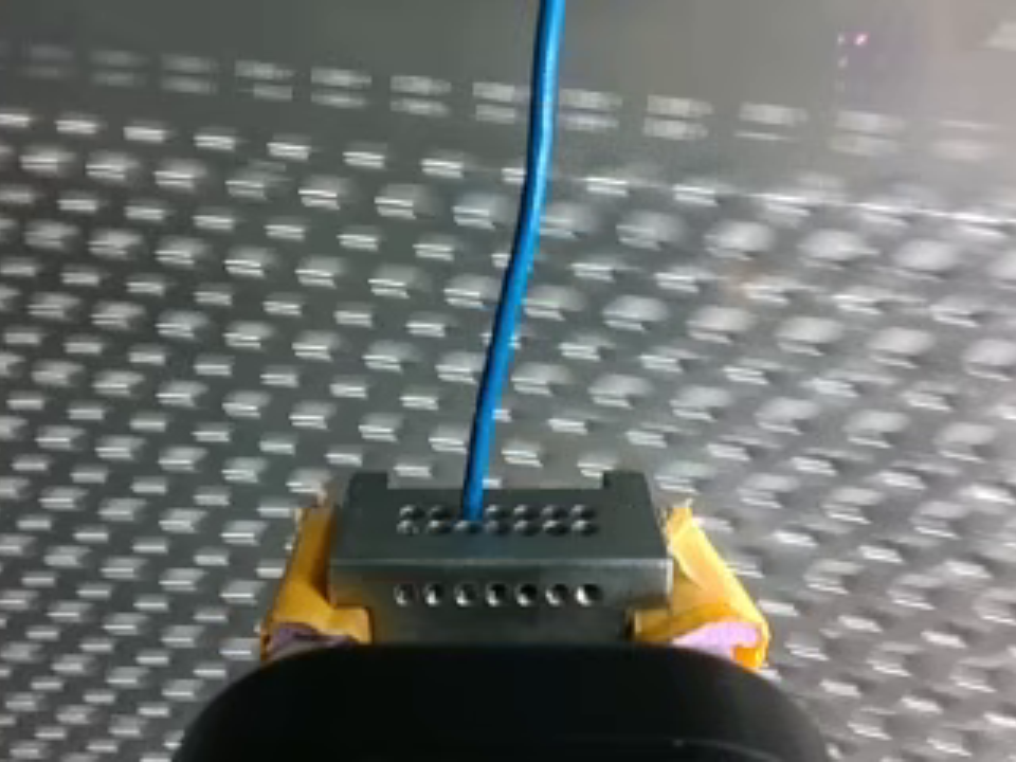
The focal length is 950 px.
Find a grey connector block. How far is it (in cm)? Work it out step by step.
Position in the image: (534, 576)
Opposite edges: (331, 555), (668, 555)
Apparent size = 668 − 331 = 337 px
Actual size ≈ 4.0 cm
Depth = focal length × actual size / apparent size = 950 × 4.0 / 337 = 11.3 cm
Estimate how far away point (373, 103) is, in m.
0.228
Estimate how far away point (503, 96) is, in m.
0.220
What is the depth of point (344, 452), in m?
0.261
